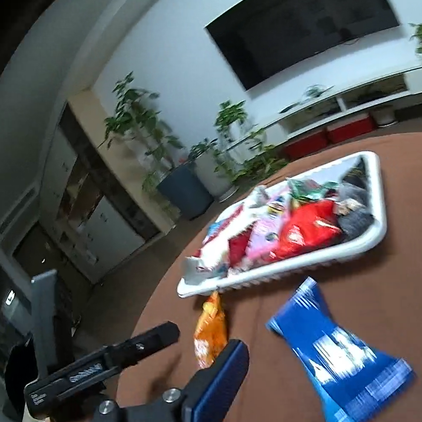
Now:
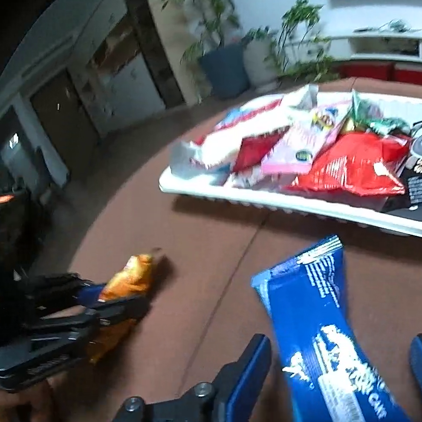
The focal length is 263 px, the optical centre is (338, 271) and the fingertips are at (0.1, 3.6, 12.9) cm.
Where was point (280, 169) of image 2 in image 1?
[260, 251]
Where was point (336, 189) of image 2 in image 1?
[299, 249]
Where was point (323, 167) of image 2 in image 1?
[286, 239]
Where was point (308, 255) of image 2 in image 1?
[297, 295]
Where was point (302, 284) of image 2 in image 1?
[299, 311]
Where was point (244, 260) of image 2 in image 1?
[258, 319]
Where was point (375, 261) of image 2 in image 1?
[339, 282]
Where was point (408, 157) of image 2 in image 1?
[336, 207]
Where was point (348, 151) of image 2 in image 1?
[298, 221]
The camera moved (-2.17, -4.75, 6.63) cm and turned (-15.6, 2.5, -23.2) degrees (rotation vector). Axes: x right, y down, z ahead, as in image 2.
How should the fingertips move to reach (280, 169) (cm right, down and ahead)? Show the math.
In image 1: (260, 251)
Lens distortion: too large to triangulate
Depth ~ 17.8 cm
Right of the camera ~ -4.2 cm
Down from the camera ~ -7.5 cm
Offset = (right, down, depth) - fingertips = (-4.2, -7.5, 17.8) - (0.1, 3.6, 12.9) = (-4.3, -11.1, 4.9) cm
Between the fingers? no
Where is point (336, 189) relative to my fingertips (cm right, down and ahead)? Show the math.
In image 1: (299, 249)
Lens distortion: small
Without the rotation = (299, 249) rotated by (15.6, -2.5, 23.2) degrees = (312, 157)
Shift in y = 157 - 189 = -32 px
Pixels from centre = 157 - 271 = -114 px
Depth = (focal length * move down - pixels from centre * move ahead) / shift = (263 * (-4.75) - (-114) * 6.63) / (-32) = (-1249.25 - (-755.82)) / (-32) = -493.43 / (-32) = 15.4 cm
Right of the camera ~ -0.1 cm
Down from the camera ~ -5.0 cm
Offset = (right, down, depth) - fingertips = (-0.1, -5.0, 15.4) - (0.1, 3.6, 12.9) = (-0.2, -8.6, 2.5) cm
Between the fingers? no
